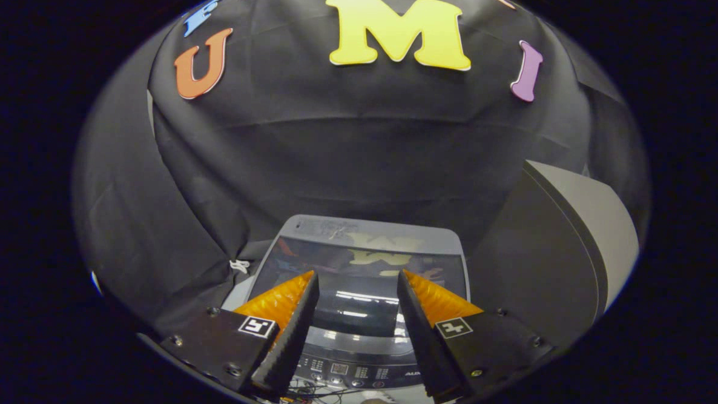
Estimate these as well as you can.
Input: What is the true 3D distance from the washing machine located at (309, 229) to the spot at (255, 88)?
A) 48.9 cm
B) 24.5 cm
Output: A) 48.9 cm
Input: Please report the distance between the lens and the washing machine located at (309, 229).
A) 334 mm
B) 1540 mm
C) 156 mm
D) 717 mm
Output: A) 334 mm
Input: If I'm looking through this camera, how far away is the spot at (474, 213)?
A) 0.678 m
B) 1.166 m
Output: A) 0.678 m
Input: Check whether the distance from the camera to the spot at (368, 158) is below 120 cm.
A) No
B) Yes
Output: B) Yes
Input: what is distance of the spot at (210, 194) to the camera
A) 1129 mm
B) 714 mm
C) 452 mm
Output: B) 714 mm
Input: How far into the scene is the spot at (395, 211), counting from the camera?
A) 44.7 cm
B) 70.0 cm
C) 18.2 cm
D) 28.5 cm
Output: B) 70.0 cm
